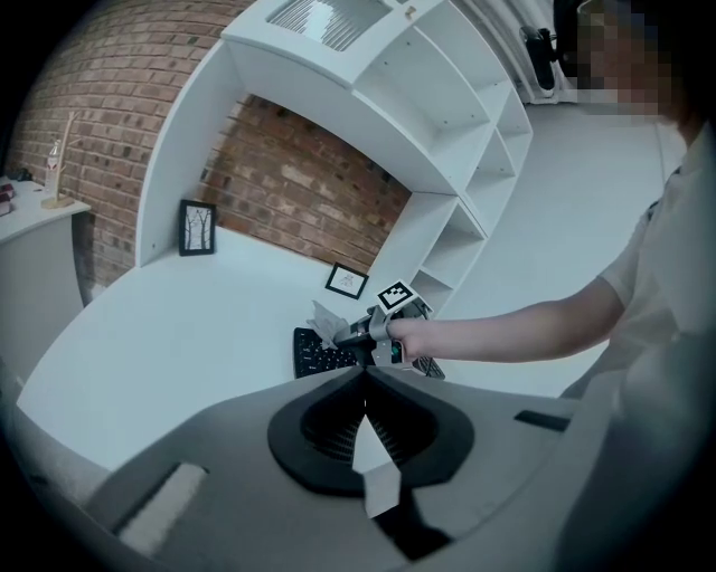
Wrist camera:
Pick the nearer of the spot at pixel (499,210) and the spot at pixel (258,173).
spot at pixel (258,173)

Pick the nearer of the spot at pixel (433,371) and the spot at pixel (370,303).
spot at pixel (433,371)

Pick the nearer of the spot at pixel (479,373) and the spot at pixel (499,275).
spot at pixel (479,373)

Distance of the spot at pixel (358,343) from the lens (cm)? Number only.
31.4

How far is the spot at pixel (499,275) away from the spot at pixel (499,210) (cm)? Number only.
33.0

What's the as-the-crow-flies distance from the spot at pixel (433,371) to the spot at pixel (370,303) (cm)? Number only.
33.3

